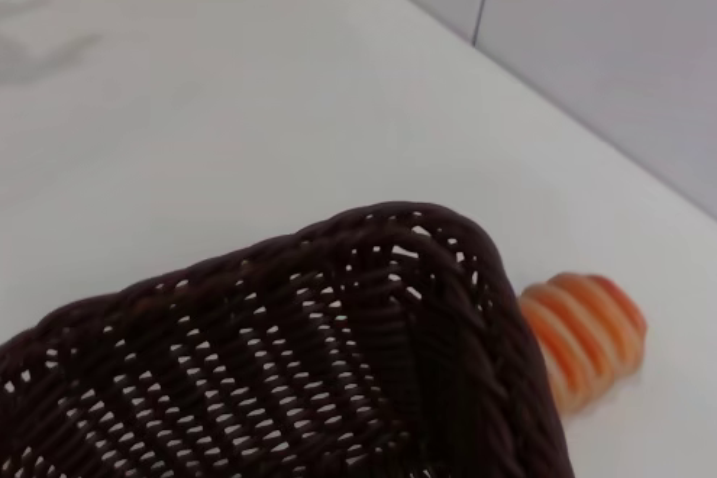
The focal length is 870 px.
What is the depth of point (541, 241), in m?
0.52
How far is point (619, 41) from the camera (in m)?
0.55
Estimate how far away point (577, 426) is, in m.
0.42
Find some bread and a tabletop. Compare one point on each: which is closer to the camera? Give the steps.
Bread: at (581, 336), depth ~ 39.6 cm
Tabletop: at (164, 116), depth ~ 56.5 cm
Depths: 39.6 < 56.5
Closer: bread
